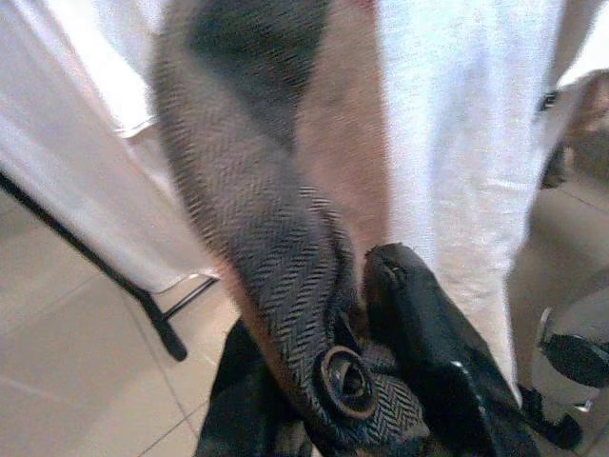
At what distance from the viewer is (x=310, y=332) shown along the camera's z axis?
2.51 inches

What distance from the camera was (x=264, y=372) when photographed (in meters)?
0.06

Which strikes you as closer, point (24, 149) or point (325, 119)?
point (325, 119)

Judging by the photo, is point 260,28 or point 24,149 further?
point 24,149

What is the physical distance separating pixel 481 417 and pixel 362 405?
0.02 metres

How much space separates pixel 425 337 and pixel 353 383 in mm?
15

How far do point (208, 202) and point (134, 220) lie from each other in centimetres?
86.8

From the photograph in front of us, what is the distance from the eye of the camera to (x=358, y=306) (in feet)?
0.26

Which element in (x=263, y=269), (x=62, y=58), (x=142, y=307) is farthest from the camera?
(x=142, y=307)

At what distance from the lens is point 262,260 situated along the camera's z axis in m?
0.06

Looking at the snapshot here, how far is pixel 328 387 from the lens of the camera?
0.198 feet

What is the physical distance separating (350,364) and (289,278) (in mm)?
18

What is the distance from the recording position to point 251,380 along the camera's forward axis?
6.0 cm

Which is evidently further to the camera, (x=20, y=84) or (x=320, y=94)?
(x=20, y=84)

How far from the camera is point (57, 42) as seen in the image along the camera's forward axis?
0.52 meters

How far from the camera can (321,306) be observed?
0.07 m

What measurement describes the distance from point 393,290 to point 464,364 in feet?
0.06

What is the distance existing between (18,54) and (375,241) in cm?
66.7

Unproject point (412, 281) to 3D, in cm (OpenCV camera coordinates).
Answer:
(2.0, 1.1, 7.8)

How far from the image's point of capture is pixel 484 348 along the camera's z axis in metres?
0.07

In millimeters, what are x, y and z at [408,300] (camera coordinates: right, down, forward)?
(19, 14, 75)

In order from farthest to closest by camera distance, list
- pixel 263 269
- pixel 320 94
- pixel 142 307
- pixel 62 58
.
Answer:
1. pixel 142 307
2. pixel 62 58
3. pixel 320 94
4. pixel 263 269

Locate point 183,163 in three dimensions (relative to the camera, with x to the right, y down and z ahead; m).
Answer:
(-0.021, -0.011, 0.064)
